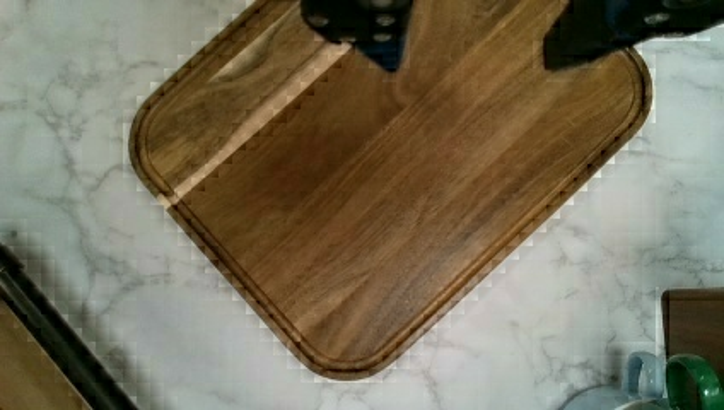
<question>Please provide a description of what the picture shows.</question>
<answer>A wooden board with rounded corners lies on a marble-patterned surface beneath two dark gripper fingers, with other objects partly visible at the lower edges.</answer>
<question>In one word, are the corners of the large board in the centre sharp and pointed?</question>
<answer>Rounded</answer>
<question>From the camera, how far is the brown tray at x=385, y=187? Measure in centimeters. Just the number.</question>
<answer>44.8</answer>
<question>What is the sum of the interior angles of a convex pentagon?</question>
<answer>The interior angles of a convex pentagon sum to 540 degrees.</answer>
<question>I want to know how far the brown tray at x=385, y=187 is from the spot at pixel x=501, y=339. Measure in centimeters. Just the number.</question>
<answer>16.0</answer>
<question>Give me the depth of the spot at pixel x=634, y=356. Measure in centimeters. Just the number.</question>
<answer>42.3</answer>
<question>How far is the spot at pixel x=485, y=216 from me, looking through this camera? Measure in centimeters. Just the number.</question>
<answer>44.2</answer>
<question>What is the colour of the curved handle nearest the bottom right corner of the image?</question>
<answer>Green</answer>
